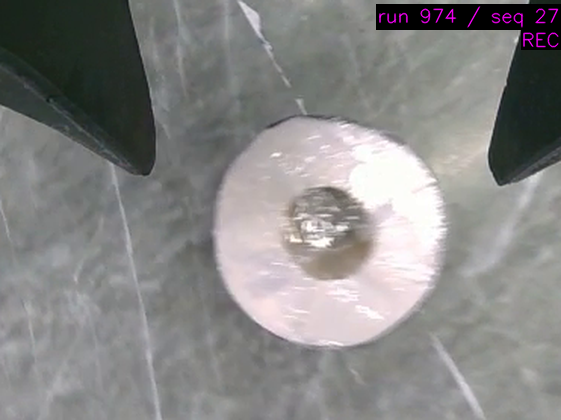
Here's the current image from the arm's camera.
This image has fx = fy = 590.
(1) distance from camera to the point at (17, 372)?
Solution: ~38.3 cm.
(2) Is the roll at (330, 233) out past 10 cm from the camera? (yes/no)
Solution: Yes.
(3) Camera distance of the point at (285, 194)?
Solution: ~25.2 cm.
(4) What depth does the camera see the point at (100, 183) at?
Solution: ~36.7 cm.
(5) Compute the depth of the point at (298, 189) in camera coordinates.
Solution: ~25.1 cm.
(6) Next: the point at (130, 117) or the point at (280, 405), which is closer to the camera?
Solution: The point at (130, 117).
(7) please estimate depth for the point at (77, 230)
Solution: ~37.1 cm.
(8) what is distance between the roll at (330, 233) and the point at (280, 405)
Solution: ~16.3 cm.
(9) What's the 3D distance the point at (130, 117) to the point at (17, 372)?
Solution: ~31.3 cm.
